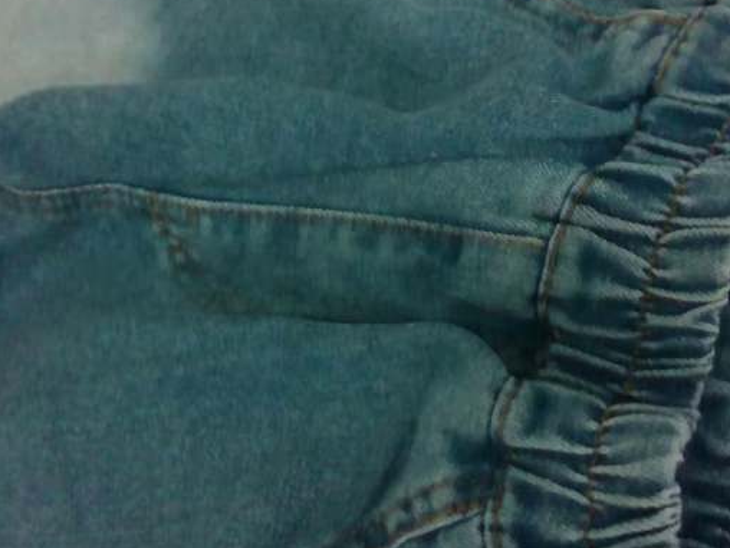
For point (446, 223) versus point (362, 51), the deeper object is point (362, 51).
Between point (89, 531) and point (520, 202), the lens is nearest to point (520, 202).
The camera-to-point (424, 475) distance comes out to 21.9 cm.
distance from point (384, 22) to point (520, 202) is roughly 9.2 cm
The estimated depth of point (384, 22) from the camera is 28.6 cm.
